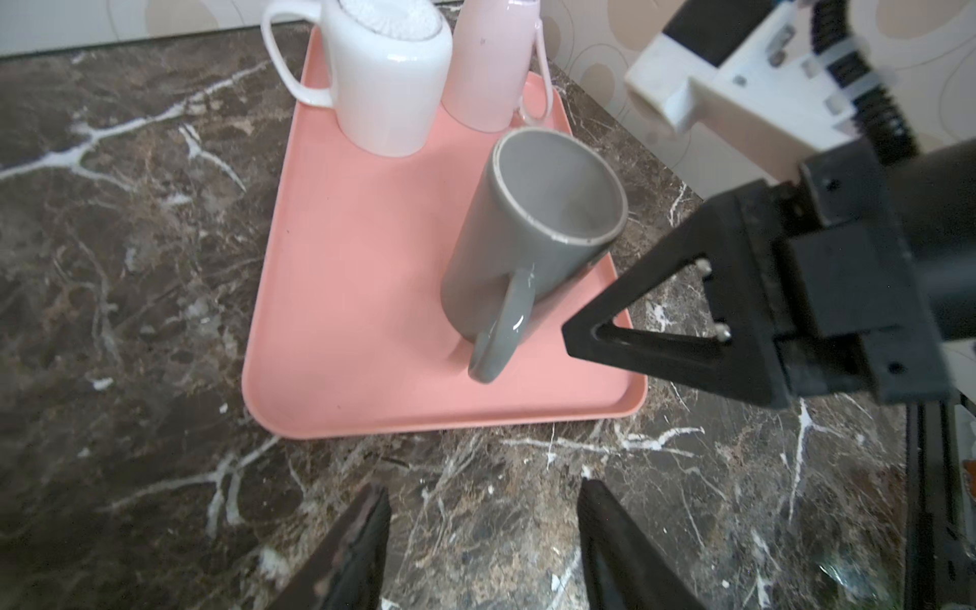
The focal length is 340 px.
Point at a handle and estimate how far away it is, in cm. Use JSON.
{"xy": [496, 344], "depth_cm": 15.6}
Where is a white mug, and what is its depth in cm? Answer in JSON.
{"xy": [384, 39], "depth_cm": 22.3}
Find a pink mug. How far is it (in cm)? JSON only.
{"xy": [499, 26], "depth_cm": 28.1}
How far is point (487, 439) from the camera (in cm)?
21.9
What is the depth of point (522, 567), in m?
0.194
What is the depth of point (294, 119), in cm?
26.8
